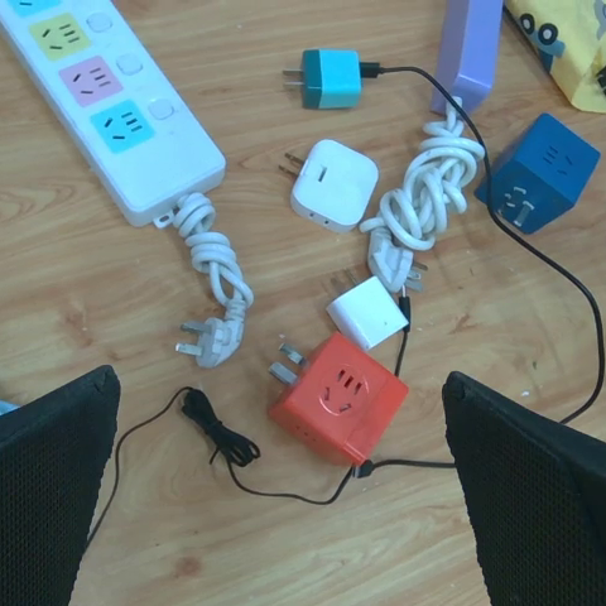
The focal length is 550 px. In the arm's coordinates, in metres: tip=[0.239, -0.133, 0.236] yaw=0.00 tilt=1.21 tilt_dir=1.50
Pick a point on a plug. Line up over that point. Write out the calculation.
Plug: pixel (338, 171)
Going straight down, the gripper lands at: (214, 444)
Error right in the picture: about 0.082 m
Error up in the picture: about 0.207 m
Picture right, in the arm's axes = (cos(yaw), sin(yaw)) = (cos(0.00), sin(0.00)) = (1.000, 0.000)
Picture up, in the arm's axes = (-sin(yaw), cos(yaw)) = (0.000, 1.000)
Move = error right * picture right + error up * picture up = 0.082 * (1.000, 0.000) + 0.207 * (0.000, 1.000) = (0.082, 0.207) m
Target = tip + move = (0.239, -0.133) + (0.082, 0.207) = (0.321, 0.074) m
Distance to move = sqrt(0.082^2 + 0.207^2) = 0.223 m
Lined up already (within 0.02 m)? 0.223 >= 0.02, so no
